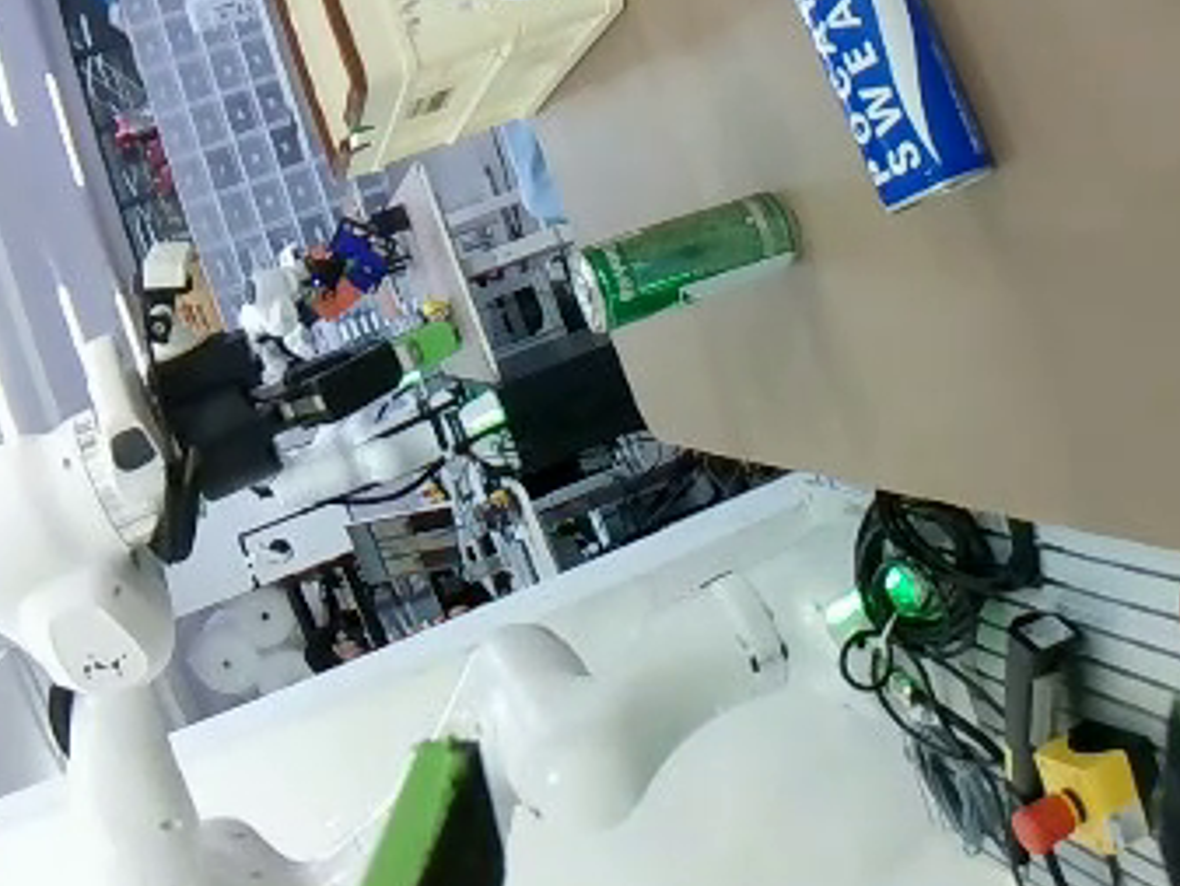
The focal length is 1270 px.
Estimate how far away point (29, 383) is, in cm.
360.5
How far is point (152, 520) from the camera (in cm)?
66.3
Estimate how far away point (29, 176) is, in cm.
412.8
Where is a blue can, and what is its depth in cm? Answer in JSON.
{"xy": [880, 64], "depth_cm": 51.3}
